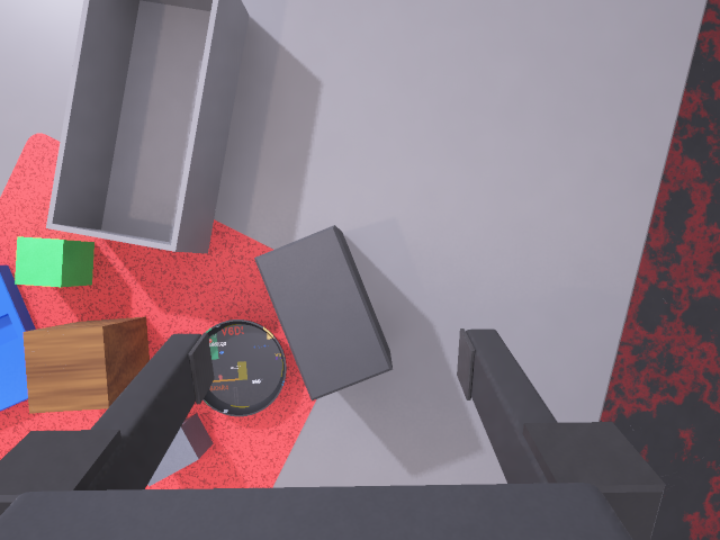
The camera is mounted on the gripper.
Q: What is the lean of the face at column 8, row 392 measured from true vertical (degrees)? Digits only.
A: 90
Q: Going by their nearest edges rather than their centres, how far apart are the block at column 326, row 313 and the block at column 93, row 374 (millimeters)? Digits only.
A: 91
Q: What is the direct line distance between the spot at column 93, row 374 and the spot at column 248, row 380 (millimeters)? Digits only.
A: 84
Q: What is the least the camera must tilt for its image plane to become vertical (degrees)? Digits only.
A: 88
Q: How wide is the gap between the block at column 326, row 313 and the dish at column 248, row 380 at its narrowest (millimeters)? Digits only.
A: 15
